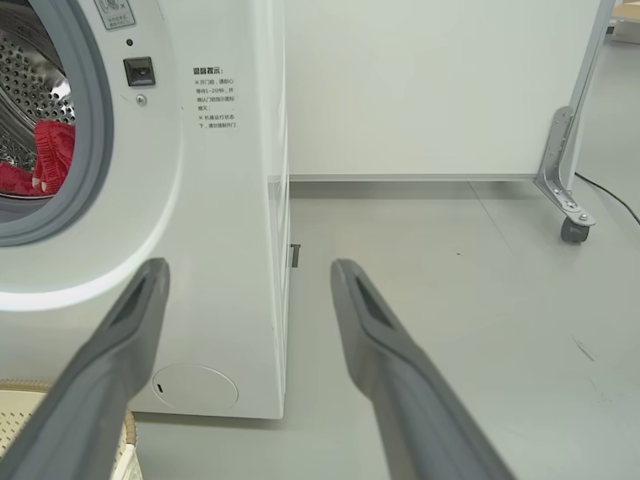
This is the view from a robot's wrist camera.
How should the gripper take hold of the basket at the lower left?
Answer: Grip it by the rim
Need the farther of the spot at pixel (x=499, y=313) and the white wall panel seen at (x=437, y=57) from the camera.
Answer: the white wall panel seen at (x=437, y=57)
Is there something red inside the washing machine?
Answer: Yes, red fabric
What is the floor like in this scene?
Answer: The floor is smooth, plain and light grey.
